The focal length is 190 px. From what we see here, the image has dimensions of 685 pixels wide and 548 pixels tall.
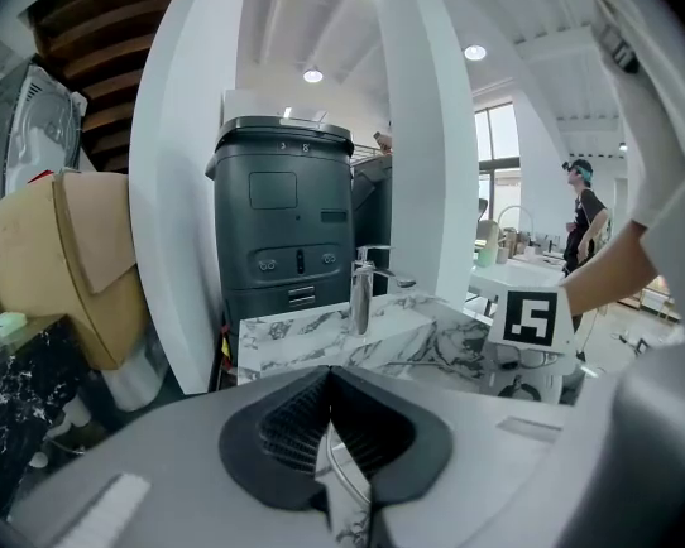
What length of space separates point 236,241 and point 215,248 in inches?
24.89

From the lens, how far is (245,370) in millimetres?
209

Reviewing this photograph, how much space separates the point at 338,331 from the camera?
15.05 inches

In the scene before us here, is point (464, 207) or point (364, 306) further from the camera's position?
point (464, 207)

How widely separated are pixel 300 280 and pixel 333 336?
364 millimetres

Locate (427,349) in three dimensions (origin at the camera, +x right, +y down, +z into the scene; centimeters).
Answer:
(21.5, 18.7, 43.9)

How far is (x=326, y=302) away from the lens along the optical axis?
30.02 inches

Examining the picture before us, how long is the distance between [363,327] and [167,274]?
1.821ft

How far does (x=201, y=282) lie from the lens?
0.730 m

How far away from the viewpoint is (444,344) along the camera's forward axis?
1.361 feet

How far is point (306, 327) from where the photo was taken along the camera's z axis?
0.368 metres

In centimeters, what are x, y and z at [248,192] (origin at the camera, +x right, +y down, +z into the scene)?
(-29.8, -26.3, 54.1)

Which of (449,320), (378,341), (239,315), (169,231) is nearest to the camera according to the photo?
(378,341)

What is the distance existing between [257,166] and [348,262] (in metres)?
0.488

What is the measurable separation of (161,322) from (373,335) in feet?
2.048

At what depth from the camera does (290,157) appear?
569 mm

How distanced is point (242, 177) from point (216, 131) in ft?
3.525

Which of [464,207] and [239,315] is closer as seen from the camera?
[464,207]

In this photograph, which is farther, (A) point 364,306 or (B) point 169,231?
(B) point 169,231

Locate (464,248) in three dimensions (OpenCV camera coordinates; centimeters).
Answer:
(41.0, -8.7, 58.2)

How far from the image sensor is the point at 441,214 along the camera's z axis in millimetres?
510

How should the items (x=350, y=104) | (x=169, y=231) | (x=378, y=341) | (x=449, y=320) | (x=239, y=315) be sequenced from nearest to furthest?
1. (x=378, y=341)
2. (x=449, y=320)
3. (x=169, y=231)
4. (x=239, y=315)
5. (x=350, y=104)

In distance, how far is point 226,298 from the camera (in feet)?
2.063
